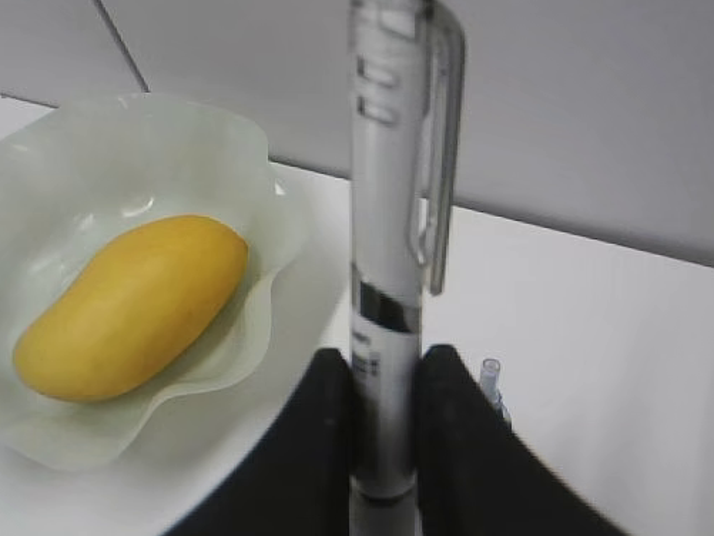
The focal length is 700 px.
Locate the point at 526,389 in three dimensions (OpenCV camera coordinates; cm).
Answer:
(8.0, 5.8, 32.9)

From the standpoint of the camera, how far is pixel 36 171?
1.356 ft

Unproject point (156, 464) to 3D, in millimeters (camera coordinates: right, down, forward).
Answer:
(-96, 94, 344)

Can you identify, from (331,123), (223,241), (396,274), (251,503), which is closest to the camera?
(251,503)

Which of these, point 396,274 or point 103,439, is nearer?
point 396,274

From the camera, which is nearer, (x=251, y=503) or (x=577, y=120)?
(x=251, y=503)

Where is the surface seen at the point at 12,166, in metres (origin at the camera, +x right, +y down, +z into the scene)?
(-0.195, -0.058, 0.409)

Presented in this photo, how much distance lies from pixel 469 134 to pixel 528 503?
29.5 cm

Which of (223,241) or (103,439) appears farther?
(223,241)

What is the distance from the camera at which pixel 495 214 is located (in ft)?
1.294

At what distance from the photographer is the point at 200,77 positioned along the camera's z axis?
0.405 metres

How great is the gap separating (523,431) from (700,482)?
76mm

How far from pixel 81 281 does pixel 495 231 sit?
0.699 feet

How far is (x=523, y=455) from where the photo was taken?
0.277 ft

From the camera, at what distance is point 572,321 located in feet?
1.129

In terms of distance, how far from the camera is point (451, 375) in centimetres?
10.5

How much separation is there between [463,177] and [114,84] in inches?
8.99

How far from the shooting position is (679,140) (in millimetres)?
301

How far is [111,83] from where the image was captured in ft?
1.467

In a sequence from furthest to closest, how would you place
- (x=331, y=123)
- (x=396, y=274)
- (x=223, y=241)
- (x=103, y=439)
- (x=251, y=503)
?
(x=331, y=123) > (x=223, y=241) > (x=103, y=439) > (x=396, y=274) > (x=251, y=503)

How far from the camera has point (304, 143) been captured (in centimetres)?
41.7

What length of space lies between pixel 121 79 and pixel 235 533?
41.6 centimetres

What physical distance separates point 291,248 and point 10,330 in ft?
0.557
